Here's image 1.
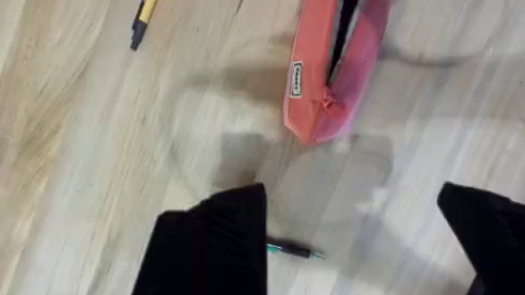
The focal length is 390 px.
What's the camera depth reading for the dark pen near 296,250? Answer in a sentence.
The estimated depth of the dark pen near 296,250 from the camera is 45.5 centimeters.
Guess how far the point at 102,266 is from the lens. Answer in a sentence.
The point at 102,266 is at a depth of 47.0 centimeters.
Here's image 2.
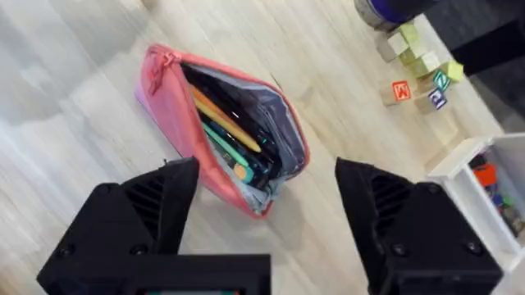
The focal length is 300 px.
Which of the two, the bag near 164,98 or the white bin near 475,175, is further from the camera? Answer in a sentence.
When the bag near 164,98 and the white bin near 475,175 are compared by camera distance, the farther is the white bin.
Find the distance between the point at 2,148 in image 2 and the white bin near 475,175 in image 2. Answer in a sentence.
A straight line from the point at 2,148 in image 2 to the white bin near 475,175 in image 2 would be 63.2 centimeters long.
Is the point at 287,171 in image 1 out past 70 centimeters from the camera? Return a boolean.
False
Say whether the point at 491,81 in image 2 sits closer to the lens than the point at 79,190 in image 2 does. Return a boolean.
False
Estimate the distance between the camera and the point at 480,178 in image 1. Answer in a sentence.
The camera is separated from the point at 480,178 in image 1 by 45.1 centimeters.
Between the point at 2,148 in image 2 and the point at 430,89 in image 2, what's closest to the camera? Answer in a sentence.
Of the point at 2,148 in image 2 and the point at 430,89 in image 2, the lower depth value goes to the point at 2,148 in image 2.
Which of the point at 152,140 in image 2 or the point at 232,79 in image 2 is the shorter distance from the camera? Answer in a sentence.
From the camera's viewpoint, the closer of the point at 152,140 in image 2 and the point at 232,79 in image 2 is the point at 232,79 in image 2.
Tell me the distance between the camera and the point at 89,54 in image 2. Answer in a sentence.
From the lens, the point at 89,54 in image 2 is about 36.4 centimeters away.
